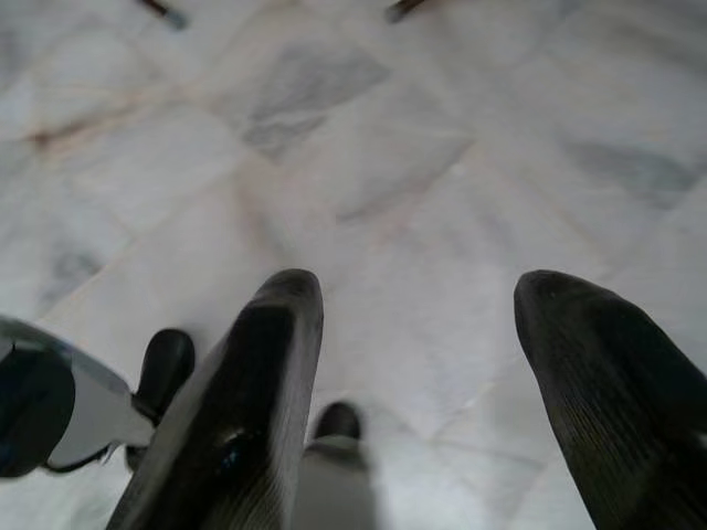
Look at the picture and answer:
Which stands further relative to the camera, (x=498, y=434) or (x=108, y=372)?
(x=498, y=434)

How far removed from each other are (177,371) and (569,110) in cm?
78.9

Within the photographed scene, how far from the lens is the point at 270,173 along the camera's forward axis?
28.16 inches

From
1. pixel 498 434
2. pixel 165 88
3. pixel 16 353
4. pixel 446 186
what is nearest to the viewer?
pixel 16 353

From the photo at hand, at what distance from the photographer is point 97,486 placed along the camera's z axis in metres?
0.623

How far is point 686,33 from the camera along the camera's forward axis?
0.850 metres

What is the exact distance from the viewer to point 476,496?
58.4 centimetres

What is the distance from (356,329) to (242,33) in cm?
58.3

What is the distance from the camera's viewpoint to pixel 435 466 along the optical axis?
0.596 meters

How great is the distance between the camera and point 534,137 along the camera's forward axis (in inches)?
30.56

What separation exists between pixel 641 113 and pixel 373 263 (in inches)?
23.46

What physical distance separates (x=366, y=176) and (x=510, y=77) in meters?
0.354

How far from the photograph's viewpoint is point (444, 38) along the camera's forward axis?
32.34 inches

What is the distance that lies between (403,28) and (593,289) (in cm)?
85.5

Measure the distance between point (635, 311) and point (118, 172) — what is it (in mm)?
841

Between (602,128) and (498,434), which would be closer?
(498,434)

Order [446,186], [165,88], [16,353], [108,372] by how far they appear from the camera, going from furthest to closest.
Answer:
1. [165,88]
2. [446,186]
3. [108,372]
4. [16,353]

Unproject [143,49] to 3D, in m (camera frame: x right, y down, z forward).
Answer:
(-0.399, -0.398, 0.833)

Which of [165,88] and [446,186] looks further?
[165,88]

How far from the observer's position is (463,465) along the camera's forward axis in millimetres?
594

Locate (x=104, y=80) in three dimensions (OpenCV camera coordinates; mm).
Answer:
(-467, -337, 825)

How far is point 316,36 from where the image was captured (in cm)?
80.0

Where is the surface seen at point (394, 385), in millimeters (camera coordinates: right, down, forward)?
(55, 174, 624)
